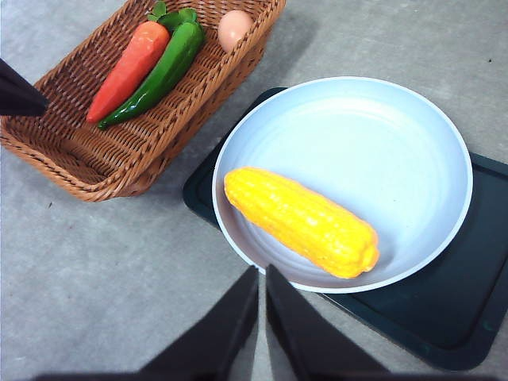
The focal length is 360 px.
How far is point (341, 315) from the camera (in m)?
0.256
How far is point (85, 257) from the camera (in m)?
0.328
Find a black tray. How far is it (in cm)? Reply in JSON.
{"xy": [443, 313], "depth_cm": 23.9}
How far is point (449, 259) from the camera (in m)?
0.256
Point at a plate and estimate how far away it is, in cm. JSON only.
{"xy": [363, 142], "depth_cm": 31.7}
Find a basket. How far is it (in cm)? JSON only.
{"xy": [98, 164], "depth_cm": 37.3}
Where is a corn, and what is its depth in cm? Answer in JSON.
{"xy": [307, 222], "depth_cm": 24.3}
